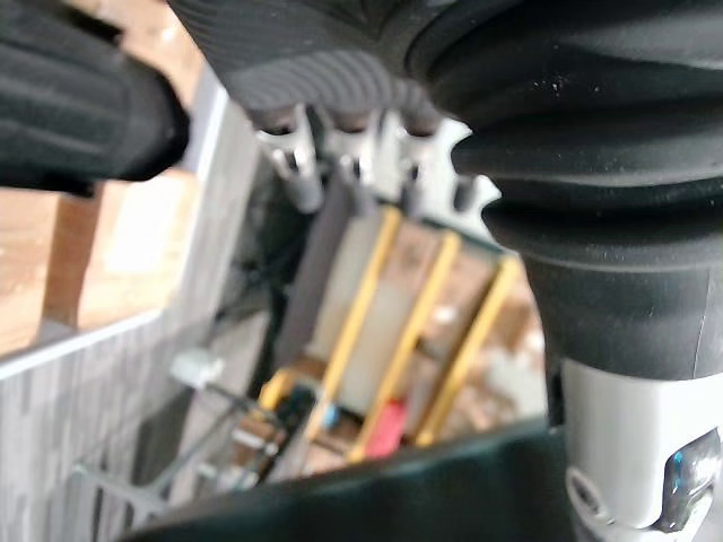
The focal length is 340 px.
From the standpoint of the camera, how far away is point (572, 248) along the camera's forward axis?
0.203 ft

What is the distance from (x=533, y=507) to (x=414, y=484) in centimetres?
3.7

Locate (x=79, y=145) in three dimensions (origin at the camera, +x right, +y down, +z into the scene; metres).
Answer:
(-0.262, -0.123, 0.304)

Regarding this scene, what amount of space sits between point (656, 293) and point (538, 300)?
23mm

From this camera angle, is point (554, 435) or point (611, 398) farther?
point (554, 435)

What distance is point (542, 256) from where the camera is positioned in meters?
0.068

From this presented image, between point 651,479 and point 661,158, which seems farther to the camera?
point 651,479

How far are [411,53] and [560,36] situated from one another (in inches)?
1.16

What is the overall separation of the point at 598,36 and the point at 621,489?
0.103 metres

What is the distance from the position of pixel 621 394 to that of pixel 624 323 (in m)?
0.021

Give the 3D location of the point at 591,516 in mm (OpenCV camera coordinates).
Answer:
(60, 64, 93)

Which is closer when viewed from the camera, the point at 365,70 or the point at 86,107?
the point at 365,70

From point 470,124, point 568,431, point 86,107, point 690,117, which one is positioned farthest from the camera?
point 86,107

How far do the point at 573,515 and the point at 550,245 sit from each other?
0.270 ft

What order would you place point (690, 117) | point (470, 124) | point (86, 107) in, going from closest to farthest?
point (690, 117), point (470, 124), point (86, 107)

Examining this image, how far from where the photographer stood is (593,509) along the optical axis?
0.306 ft

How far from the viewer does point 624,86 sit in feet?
0.161

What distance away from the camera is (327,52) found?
8.5 cm

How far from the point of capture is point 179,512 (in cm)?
11.7

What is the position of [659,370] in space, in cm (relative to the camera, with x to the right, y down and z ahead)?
(5.4, 1.7, 6.4)

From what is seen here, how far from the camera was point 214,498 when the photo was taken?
0.126 m

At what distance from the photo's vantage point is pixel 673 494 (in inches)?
3.32

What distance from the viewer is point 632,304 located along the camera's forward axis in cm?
6.2
